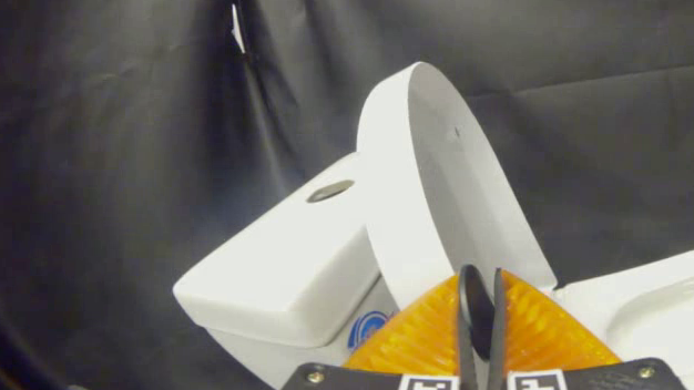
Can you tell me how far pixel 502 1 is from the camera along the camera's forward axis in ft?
1.680

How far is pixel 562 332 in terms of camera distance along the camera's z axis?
0.287 feet

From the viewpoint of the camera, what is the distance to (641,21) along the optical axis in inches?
16.15

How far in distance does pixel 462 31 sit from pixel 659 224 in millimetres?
637

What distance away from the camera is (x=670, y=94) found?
44.3cm

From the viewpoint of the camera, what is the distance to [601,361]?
0.070 metres

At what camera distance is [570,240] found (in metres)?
0.683

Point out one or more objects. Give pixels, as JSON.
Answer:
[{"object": "small blue sticker", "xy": [368, 328]}]

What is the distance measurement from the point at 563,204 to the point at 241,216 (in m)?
0.648

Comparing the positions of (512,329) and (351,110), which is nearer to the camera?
(512,329)

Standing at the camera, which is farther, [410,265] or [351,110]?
[351,110]

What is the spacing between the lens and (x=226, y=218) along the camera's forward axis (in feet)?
2.215

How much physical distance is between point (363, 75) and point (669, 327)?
29.62 inches

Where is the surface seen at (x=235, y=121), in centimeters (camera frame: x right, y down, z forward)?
(-22.1, -14.7, 66.6)

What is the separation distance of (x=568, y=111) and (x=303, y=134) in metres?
0.514

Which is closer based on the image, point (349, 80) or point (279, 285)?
point (279, 285)

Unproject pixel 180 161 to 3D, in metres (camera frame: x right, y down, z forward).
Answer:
(-0.304, -0.052, 0.599)

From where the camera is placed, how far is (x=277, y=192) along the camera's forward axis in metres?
0.738
